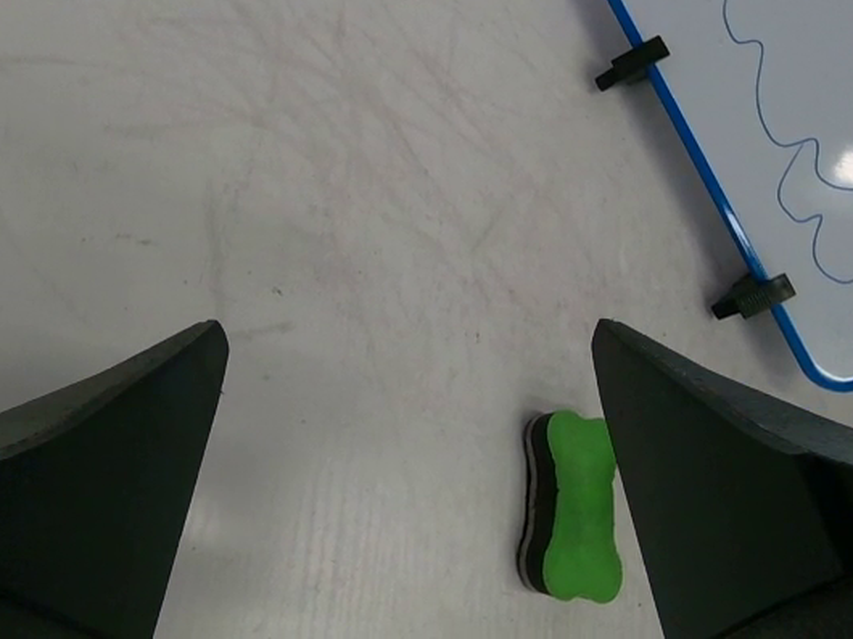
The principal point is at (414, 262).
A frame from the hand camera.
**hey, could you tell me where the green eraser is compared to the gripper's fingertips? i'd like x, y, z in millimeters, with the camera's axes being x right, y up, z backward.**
(61, -96, -90)

